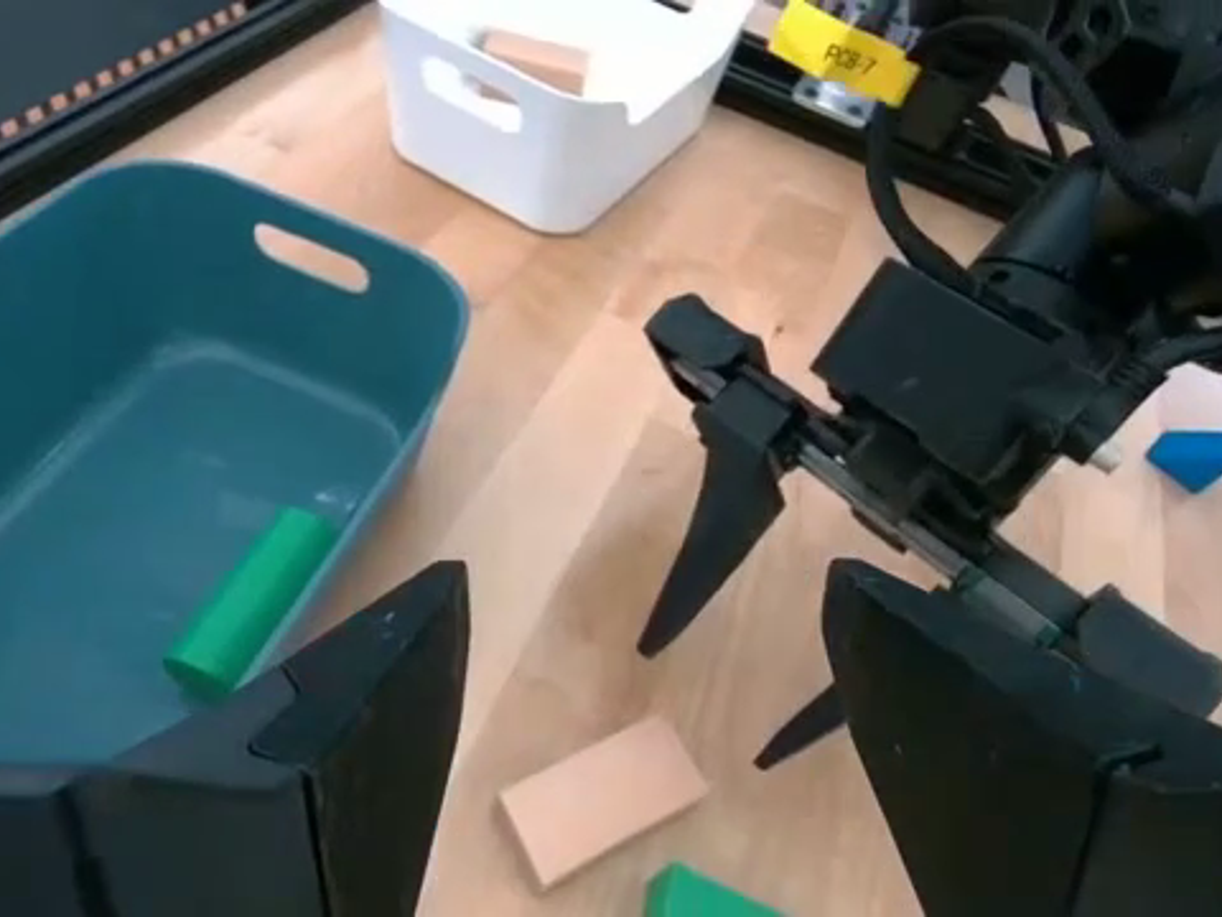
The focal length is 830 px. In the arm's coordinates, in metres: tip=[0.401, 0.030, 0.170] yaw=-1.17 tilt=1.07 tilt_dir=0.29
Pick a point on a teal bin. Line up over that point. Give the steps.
Teal bin: at (128, 485)
Spot straight below the gripper: (482, 912)
Error right in the image ~ -0.138 m
Error up in the image ~ 0.130 m
Image right, in the arm's axes = (cos(yaw), sin(yaw)) = (cos(-1.17), sin(-1.17)) = (0.390, -0.921)
Image up, in the arm's axes = (-sin(yaw), cos(yaw)) = (0.921, 0.390)
Move = error right * image right + error up * image up = -0.138 * (0.390, -0.921) + 0.130 * (0.921, 0.390) = (0.066, 0.178) m
Target = tip + move = (0.401, 0.030) + (0.066, 0.178) = (0.467, 0.208) m
Length of the move = sqrt(0.066**2 + 0.178**2) = 0.190 m
Already lined up (within 0.02 m)? 0.190 >= 0.02, so no
